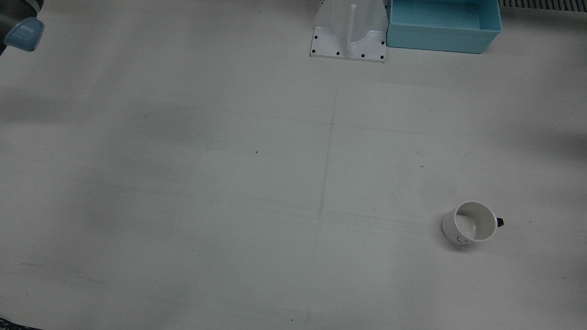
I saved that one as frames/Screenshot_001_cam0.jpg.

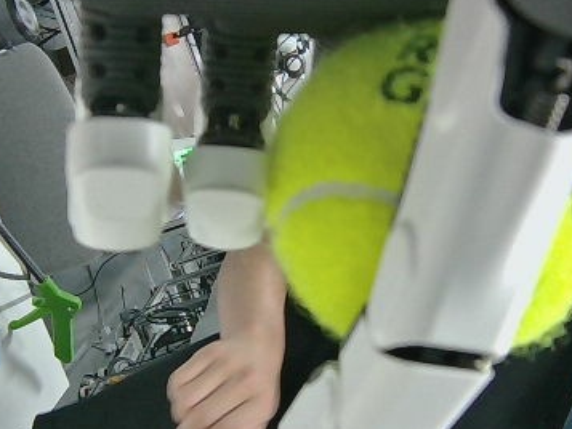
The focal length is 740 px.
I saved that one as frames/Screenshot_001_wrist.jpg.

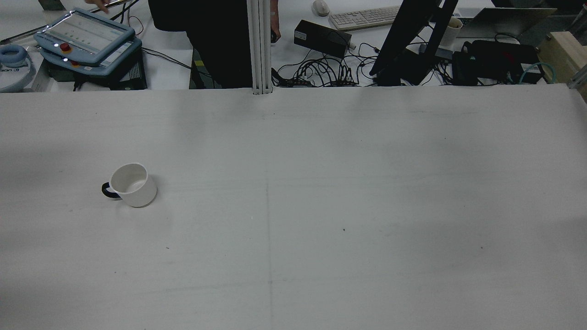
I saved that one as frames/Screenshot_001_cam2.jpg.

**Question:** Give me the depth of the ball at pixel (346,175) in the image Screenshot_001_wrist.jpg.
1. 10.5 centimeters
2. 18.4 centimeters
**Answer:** 1. 10.5 centimeters

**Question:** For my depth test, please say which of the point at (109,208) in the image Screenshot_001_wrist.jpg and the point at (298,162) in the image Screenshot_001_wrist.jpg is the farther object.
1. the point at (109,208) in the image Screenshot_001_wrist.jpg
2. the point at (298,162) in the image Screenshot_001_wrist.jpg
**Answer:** 1. the point at (109,208) in the image Screenshot_001_wrist.jpg

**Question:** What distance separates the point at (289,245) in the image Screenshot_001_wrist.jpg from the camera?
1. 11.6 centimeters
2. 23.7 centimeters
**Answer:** 1. 11.6 centimeters

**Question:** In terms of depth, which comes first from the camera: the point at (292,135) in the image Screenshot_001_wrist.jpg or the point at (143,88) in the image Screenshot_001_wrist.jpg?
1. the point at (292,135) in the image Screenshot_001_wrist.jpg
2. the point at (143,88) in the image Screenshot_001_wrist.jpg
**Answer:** 1. the point at (292,135) in the image Screenshot_001_wrist.jpg

